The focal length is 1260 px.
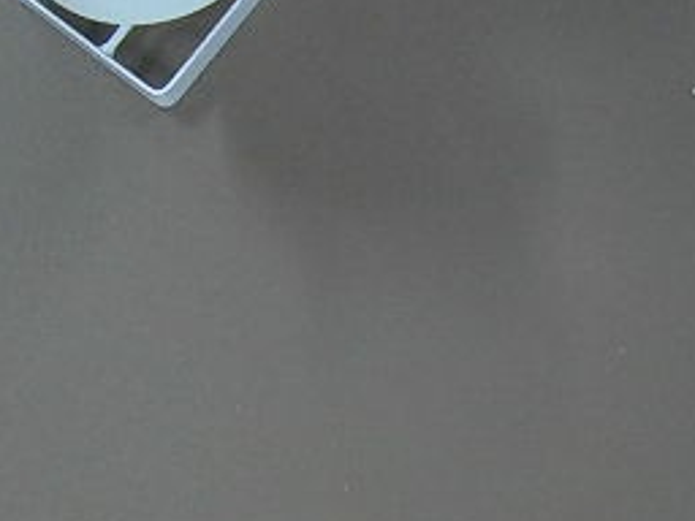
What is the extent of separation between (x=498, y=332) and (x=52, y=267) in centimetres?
16.1

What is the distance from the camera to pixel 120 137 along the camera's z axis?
475 mm

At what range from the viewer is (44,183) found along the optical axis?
1.552ft

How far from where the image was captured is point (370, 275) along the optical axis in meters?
0.458

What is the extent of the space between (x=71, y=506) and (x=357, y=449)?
4.02 inches

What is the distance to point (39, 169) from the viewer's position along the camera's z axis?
0.474 metres

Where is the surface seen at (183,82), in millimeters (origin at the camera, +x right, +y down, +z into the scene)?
(-58, -63, 471)

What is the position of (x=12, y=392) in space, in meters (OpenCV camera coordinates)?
(-0.119, 0.047, 0.458)

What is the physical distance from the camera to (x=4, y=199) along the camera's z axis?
0.473m

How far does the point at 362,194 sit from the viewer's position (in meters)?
0.464

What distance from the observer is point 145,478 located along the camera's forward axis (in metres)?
0.448

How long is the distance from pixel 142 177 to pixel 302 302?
7.4cm

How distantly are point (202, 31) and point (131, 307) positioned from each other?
10.4 centimetres

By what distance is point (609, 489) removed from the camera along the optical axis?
0.435 meters

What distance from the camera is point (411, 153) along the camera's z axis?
0.466 m

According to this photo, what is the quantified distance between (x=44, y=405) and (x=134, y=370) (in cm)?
3.4

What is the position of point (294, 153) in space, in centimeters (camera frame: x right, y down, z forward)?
(-1.9, -3.8, 46.9)

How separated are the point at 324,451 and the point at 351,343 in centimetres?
4.0
